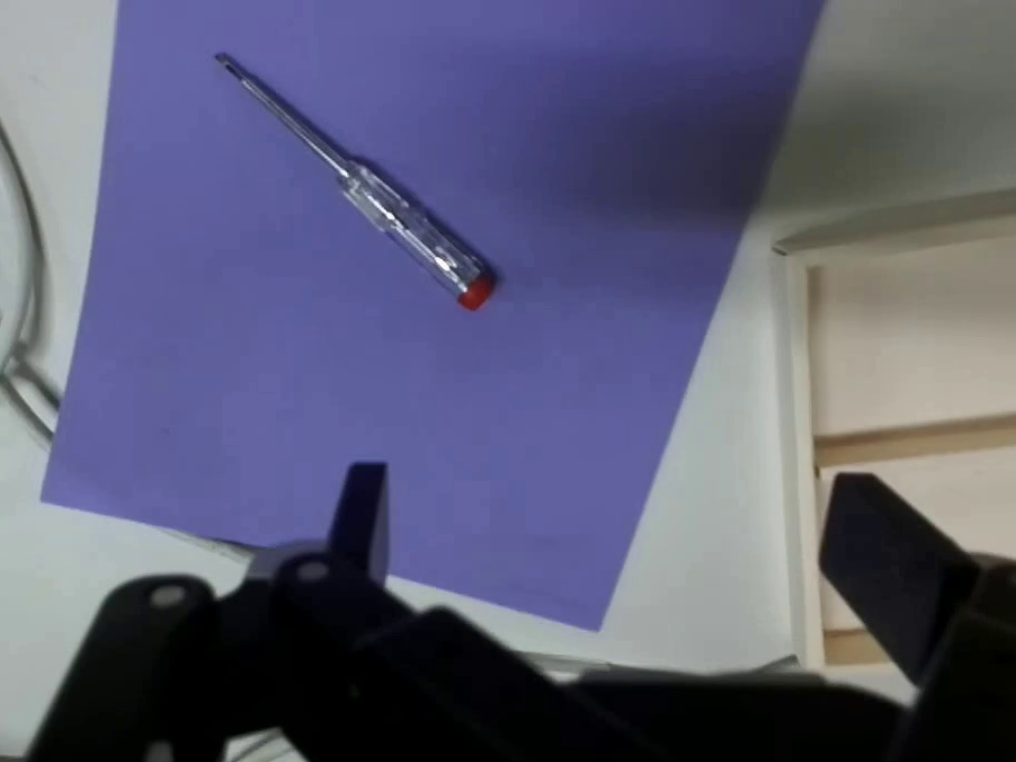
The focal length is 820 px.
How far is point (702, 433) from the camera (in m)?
0.348
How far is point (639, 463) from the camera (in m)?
0.355
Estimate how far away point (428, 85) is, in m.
0.316
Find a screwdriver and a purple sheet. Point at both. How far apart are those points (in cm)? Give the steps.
Screwdriver: at (456, 268), depth: about 32.6 cm
Purple sheet: at (570, 120), depth: about 31.5 cm
Gap across the image: about 7.1 cm
Depth gap = 32.6 - 31.5 = 1.1 cm
Distance = sqrt(gap across the image^2 + depth gap^2) = sqrt(7.1^2 + 1.1^2) = 7.2 cm
